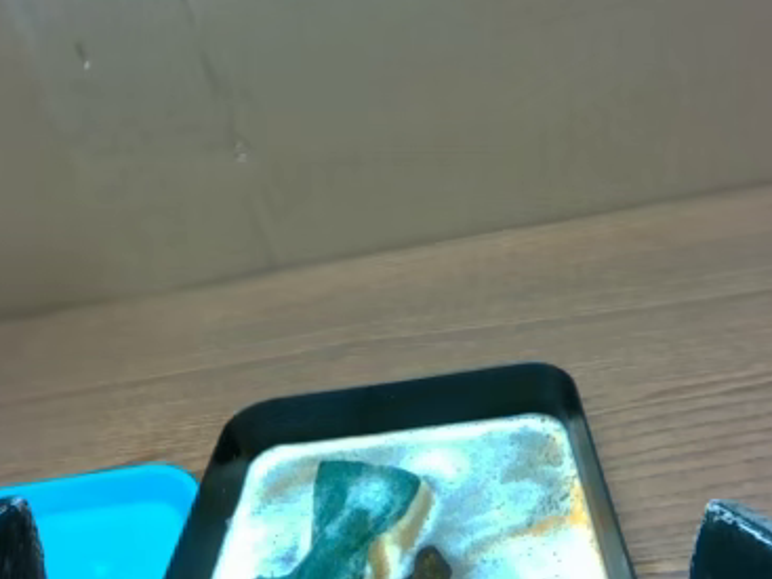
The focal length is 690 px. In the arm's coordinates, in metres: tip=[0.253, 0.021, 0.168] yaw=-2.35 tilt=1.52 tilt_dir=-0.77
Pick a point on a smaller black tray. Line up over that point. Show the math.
Smaller black tray: pixel (482, 394)
Spot straight below the gripper: below the image
Error right in the image: about 0.030 m
Error up in the image: about 0.232 m
Image right, in the arm's axes = (cos(yaw), sin(yaw)) = (cos(-2.35), sin(-2.35)) = (-0.703, -0.711)
Image up, in the arm's axes = (-sin(yaw), cos(yaw)) = (0.711, -0.703)
Move = error right * image right + error up * image up = 0.030 * (-0.703, -0.711) + 0.232 * (0.711, -0.703) = (0.144, -0.184) m
New position = tip + move = (0.253, 0.021) + (0.144, -0.184) = (0.397, -0.163) m
Distance to move = sqrt(0.144^2 + (-0.184)^2) = 0.234 m
Already lined up (within 0.02 m)? 0.234 >= 0.02, so no
